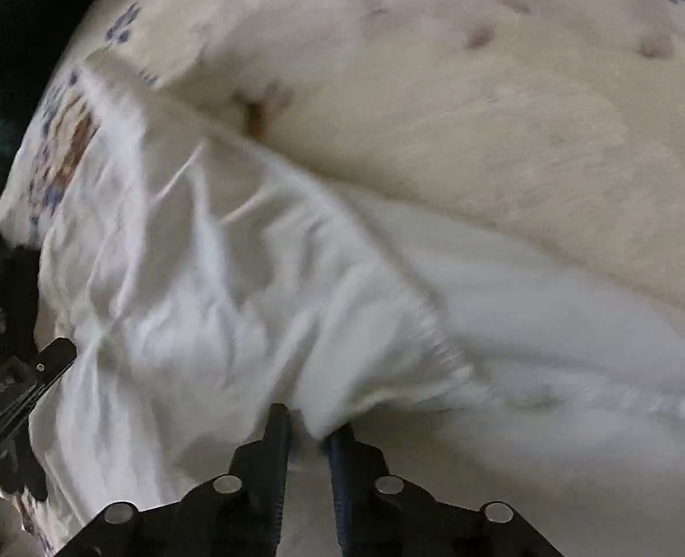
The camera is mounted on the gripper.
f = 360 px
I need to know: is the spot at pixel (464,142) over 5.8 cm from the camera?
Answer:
yes
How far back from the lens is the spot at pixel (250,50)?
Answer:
14.2 cm
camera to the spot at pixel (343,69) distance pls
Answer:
12.2 cm
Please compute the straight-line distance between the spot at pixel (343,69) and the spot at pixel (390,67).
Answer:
1.9 cm
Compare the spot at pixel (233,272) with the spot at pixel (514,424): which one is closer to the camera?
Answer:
the spot at pixel (514,424)
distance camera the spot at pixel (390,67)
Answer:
11.3 cm
